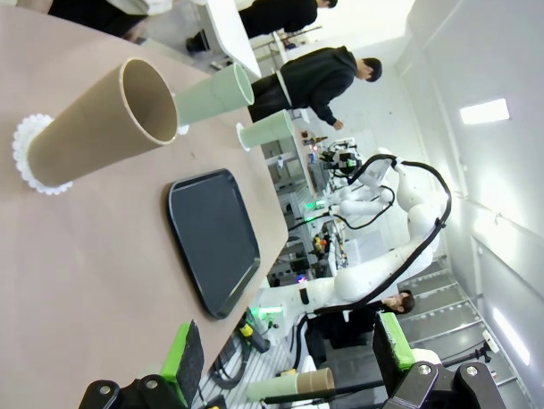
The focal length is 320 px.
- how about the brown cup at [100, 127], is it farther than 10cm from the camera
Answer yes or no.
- Yes.
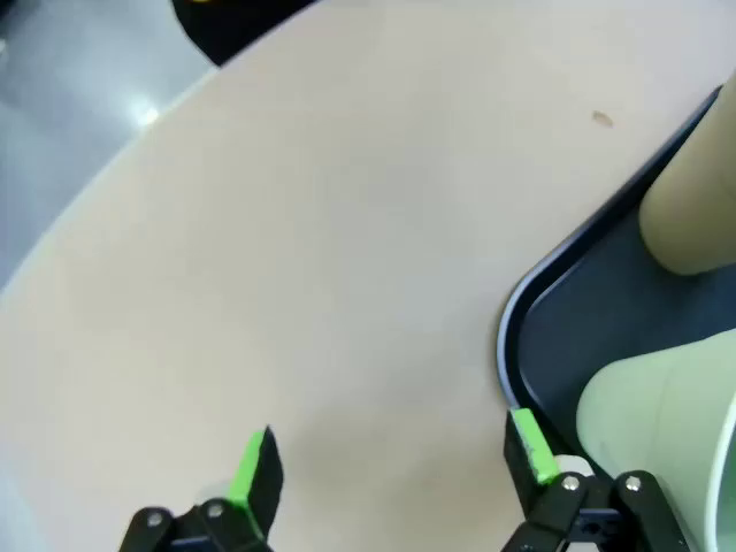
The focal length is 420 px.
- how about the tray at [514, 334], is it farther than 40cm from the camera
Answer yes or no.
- No.
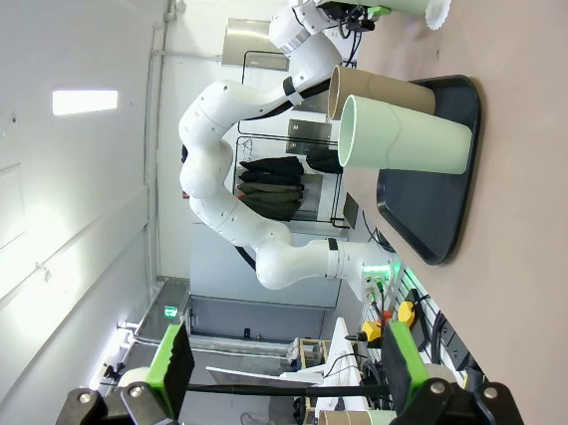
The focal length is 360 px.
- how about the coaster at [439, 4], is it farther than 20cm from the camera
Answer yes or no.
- Yes.
